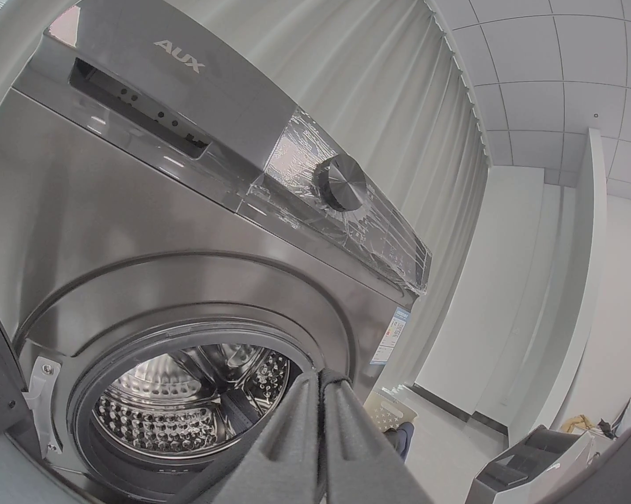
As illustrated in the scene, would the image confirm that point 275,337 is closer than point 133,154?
No

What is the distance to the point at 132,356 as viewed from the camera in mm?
147

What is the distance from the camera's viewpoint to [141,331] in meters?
0.155

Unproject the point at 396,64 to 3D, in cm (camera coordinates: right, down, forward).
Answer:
(43.0, -99.7, 96.6)

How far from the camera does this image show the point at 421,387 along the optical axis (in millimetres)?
1990

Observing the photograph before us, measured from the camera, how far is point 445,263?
1824 mm

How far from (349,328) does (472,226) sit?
255.4 centimetres

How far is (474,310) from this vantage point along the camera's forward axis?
1.985 meters

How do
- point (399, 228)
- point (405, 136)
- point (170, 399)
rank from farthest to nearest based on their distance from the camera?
point (405, 136), point (170, 399), point (399, 228)

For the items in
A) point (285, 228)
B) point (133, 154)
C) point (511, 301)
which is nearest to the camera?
point (133, 154)

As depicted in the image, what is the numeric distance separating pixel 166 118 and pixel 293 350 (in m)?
0.252

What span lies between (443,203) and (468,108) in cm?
115.0

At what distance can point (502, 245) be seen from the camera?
2.032 metres

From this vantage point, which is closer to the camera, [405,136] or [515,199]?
[405,136]

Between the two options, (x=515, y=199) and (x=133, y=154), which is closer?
(x=133, y=154)

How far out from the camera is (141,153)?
125mm

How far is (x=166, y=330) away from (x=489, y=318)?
2574mm

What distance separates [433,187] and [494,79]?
1340 mm

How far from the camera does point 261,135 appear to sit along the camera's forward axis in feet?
0.554

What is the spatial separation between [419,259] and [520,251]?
248.4 cm

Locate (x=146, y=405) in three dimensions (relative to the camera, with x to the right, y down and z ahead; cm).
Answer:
(-37.2, 33.8, 37.2)

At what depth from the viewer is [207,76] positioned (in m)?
0.134

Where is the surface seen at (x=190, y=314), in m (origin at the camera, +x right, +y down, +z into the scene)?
(-0.108, 0.054, 0.180)
